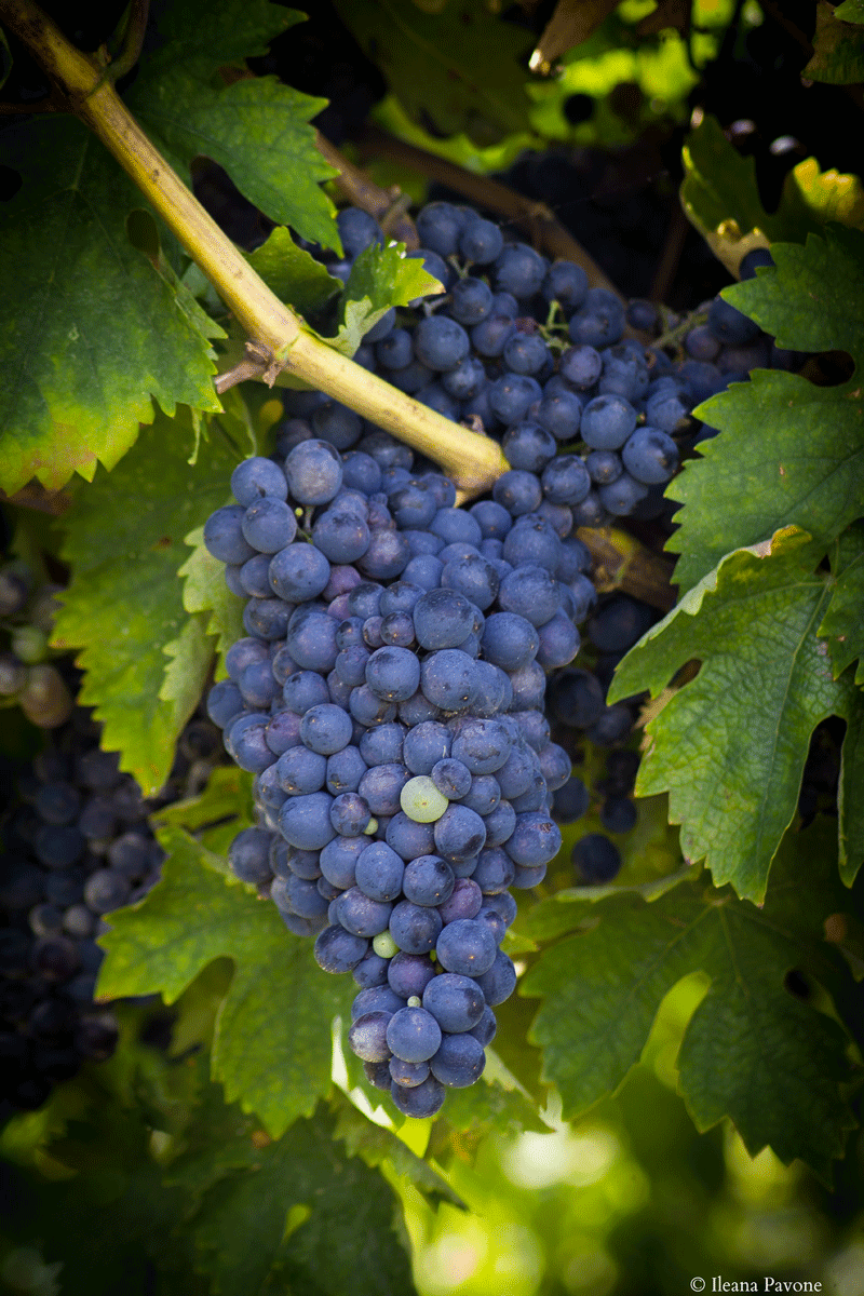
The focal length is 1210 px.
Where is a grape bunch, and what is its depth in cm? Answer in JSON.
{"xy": [437, 636], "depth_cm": 24.8}
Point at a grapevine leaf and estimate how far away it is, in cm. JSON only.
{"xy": [140, 595], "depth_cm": 34.2}
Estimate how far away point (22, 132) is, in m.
0.28
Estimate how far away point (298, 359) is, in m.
0.27
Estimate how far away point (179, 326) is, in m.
0.27
